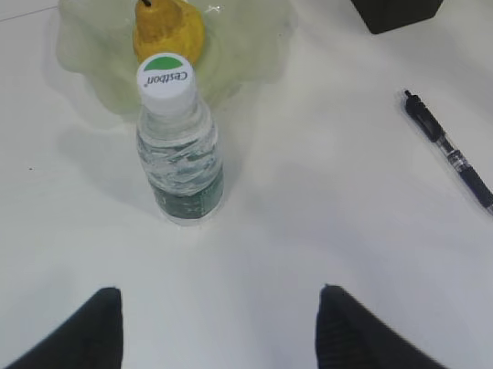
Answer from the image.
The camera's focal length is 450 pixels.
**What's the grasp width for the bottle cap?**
31 mm

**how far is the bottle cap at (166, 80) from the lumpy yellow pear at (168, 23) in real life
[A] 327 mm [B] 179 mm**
[B] 179 mm

